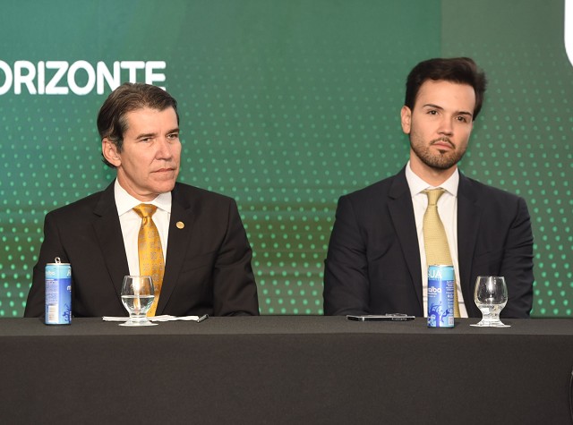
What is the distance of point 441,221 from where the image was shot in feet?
24.7

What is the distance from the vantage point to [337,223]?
25.6 feet

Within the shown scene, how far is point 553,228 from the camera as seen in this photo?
29.9 ft

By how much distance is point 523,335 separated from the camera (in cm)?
430

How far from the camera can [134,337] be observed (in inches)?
167

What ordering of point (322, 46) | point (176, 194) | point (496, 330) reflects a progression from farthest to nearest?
point (322, 46) → point (176, 194) → point (496, 330)

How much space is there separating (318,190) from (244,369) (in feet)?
16.0

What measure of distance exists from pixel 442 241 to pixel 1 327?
3.10 meters

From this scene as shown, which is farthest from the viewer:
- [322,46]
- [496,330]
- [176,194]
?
[322,46]

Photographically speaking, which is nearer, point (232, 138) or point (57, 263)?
point (57, 263)

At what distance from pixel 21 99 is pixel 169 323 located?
4.44 metres

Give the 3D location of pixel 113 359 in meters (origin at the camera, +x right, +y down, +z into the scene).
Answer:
(-0.44, 0.37, 4.23)

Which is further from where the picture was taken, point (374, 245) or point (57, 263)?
point (374, 245)

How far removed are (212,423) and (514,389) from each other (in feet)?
2.52

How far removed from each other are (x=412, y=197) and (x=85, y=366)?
3646 mm

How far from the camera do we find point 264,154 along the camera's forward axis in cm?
904

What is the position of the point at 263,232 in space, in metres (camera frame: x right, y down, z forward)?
(-0.13, 0.11, 9.17)

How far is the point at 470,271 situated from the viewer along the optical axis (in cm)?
732

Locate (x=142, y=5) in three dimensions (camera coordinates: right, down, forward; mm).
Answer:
(-771, -1109, 8974)

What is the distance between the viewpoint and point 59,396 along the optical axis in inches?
165

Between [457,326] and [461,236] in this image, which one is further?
[461,236]

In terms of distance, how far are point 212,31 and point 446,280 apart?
176 inches

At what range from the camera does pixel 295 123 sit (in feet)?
29.7
